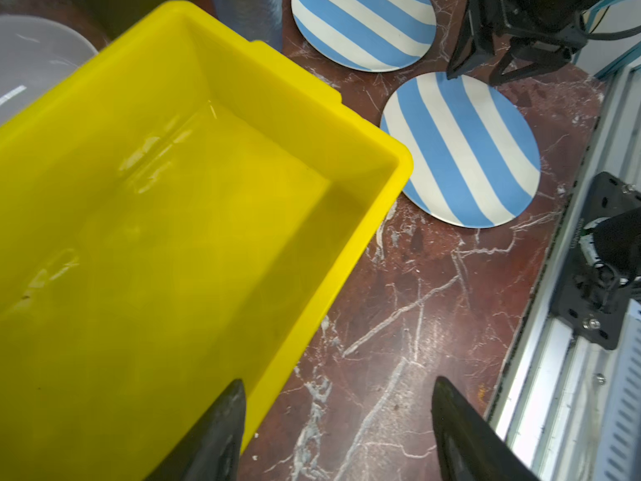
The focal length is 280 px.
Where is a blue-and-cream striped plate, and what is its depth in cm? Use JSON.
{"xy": [368, 25], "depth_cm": 39.0}
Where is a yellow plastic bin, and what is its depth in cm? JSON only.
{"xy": [160, 220], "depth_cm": 27.1}
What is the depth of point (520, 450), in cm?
25.4
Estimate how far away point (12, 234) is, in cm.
21.8
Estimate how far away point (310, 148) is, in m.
0.28
